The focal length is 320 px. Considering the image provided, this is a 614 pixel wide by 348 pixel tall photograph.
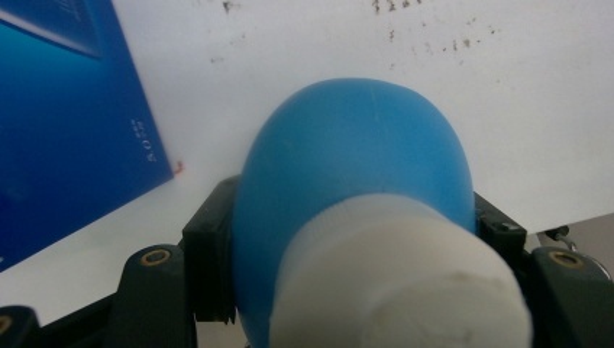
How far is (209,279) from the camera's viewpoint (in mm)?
76

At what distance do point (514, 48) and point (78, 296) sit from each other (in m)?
0.442

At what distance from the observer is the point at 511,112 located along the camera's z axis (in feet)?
0.887

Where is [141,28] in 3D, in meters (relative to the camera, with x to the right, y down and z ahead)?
(-0.130, -0.114, 0.244)

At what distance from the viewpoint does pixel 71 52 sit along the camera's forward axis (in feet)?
0.578

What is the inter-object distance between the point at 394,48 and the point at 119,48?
211mm

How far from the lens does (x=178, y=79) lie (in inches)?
9.95

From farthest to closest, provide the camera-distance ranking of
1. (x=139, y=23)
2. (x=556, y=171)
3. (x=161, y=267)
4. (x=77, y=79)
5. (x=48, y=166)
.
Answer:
(x=556, y=171) > (x=139, y=23) > (x=77, y=79) > (x=48, y=166) > (x=161, y=267)

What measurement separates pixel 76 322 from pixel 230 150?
0.211m

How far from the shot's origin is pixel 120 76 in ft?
0.728

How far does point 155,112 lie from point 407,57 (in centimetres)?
21.2

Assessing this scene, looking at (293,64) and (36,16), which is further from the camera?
(293,64)

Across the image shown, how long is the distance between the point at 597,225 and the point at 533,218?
0.090 meters

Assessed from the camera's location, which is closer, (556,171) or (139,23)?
(139,23)

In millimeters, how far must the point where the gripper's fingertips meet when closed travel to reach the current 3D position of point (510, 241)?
55

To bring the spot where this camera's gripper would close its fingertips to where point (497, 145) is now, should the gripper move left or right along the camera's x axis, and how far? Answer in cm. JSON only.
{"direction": "right", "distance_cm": 15.8}

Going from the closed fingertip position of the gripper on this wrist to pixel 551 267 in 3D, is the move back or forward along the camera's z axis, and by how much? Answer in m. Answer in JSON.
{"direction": "back", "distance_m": 0.048}

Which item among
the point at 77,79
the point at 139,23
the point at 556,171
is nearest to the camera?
the point at 77,79

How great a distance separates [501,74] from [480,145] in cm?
6.1

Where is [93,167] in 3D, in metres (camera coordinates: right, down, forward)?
(-0.118, -0.004, 0.172)

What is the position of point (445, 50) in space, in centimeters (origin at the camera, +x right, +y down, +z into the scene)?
(11.4, -10.2, 25.7)

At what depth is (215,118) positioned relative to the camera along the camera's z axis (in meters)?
0.261

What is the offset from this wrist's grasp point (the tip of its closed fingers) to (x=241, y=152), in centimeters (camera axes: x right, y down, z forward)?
(-6.6, -2.6, 15.4)

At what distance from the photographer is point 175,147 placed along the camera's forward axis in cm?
26.4

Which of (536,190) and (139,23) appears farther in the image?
(536,190)

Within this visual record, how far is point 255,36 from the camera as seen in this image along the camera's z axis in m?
0.249

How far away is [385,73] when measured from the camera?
10.21 inches
